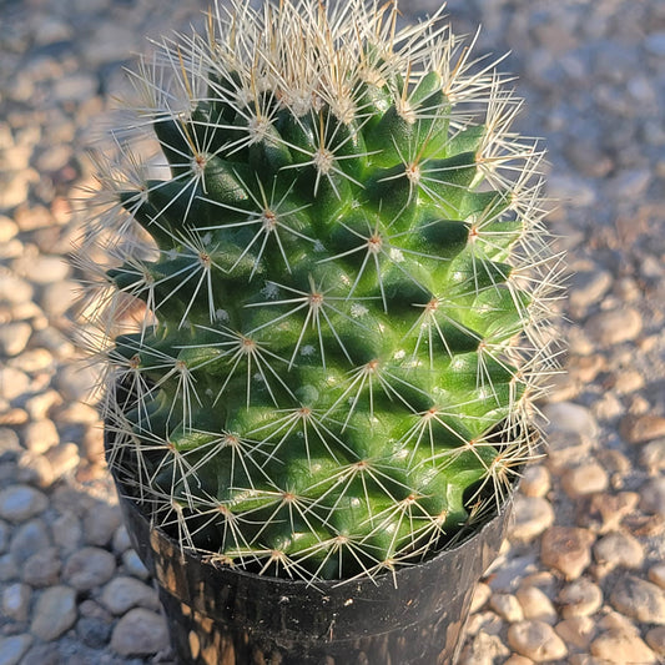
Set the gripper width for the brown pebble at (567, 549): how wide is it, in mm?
11 millimetres
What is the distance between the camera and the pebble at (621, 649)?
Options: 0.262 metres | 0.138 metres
0.262 metres
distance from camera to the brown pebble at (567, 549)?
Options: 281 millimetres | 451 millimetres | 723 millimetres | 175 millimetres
281 millimetres
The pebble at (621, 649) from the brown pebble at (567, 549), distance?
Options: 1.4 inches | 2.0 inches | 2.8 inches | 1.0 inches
1.0 inches
